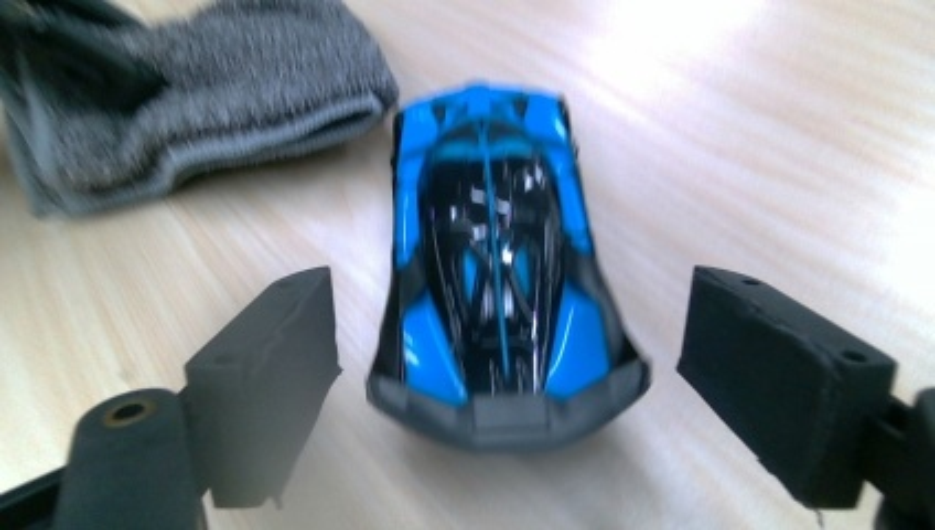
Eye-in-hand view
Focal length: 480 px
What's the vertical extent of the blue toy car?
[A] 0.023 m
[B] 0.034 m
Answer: [B]
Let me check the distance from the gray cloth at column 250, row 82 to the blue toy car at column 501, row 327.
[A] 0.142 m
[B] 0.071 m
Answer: [A]
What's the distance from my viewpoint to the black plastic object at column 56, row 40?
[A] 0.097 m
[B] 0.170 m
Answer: [B]
